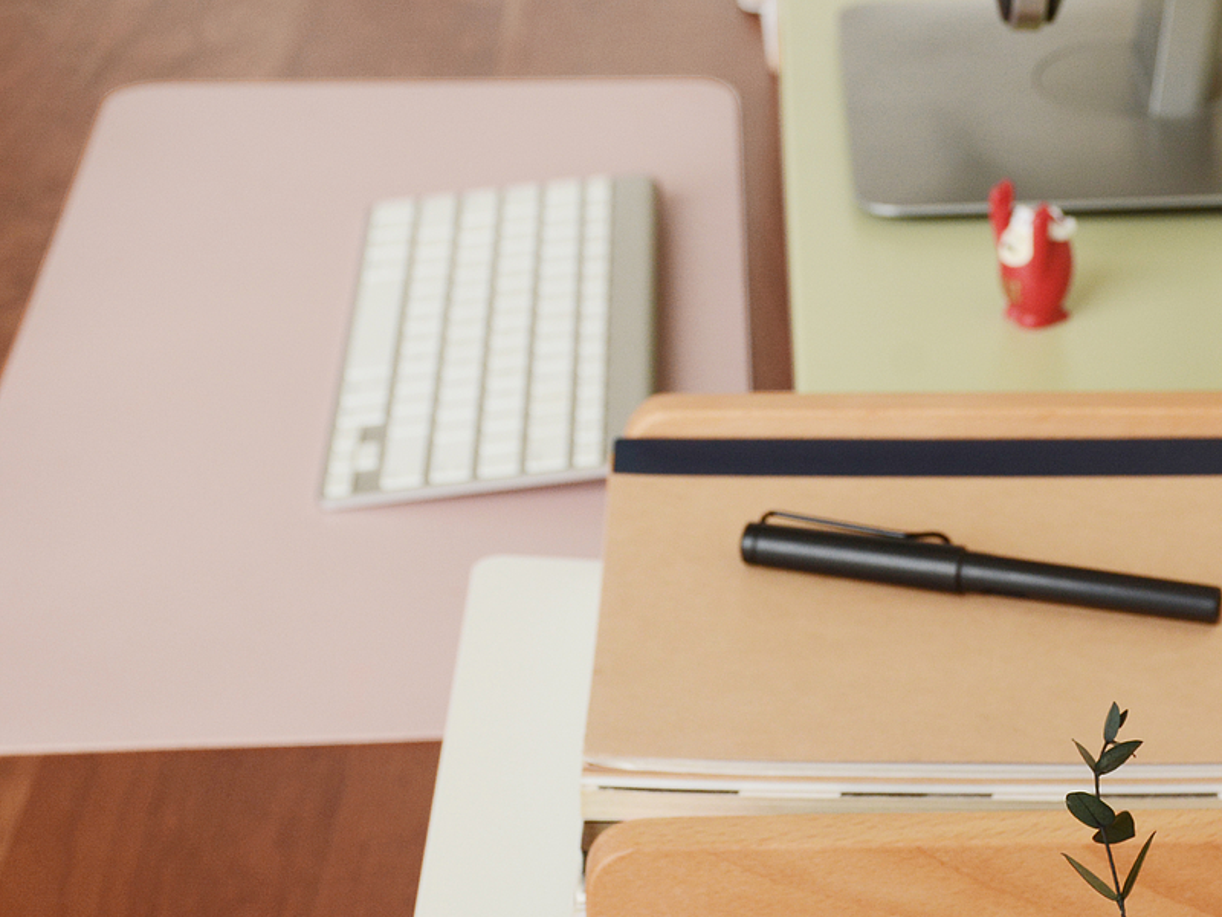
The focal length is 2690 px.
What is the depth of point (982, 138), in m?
1.13
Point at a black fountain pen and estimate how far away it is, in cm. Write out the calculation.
Pixel: (961, 570)
Edges: (744, 537), (1218, 604)
Apparent span = √((1218 − 744)² + (604 − 537)²) = 479 px
True span ≈ 14.1 cm
Depth = focal length × true span ÷ apparent span = 2690 × 14.1 ÷ 479 = 79.2 cm
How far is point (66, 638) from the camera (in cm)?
101.0
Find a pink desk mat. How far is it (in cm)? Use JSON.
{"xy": [226, 419], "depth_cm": 112.6}
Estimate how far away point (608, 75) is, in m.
1.44
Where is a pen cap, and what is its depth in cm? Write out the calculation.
Pixel: (854, 555)
Edges: (740, 540), (960, 569)
Apparent span = √((960 − 740)² + (569 − 540)²) = 222 px
True span ≈ 6.6 cm
Depth = focal length × true span ÷ apparent span = 2690 × 6.6 ÷ 222 = 80.0 cm
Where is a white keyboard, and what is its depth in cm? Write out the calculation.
Pixel: (494, 340)
Edges: (327, 506), (651, 185)
Apparent span = √((651 − 327)² + (506 − 185)²) = 456 px
True span ≈ 19.9 cm
Depth = focal length × true span ÷ apparent span = 2690 × 19.9 ÷ 456 = 117.4 cm
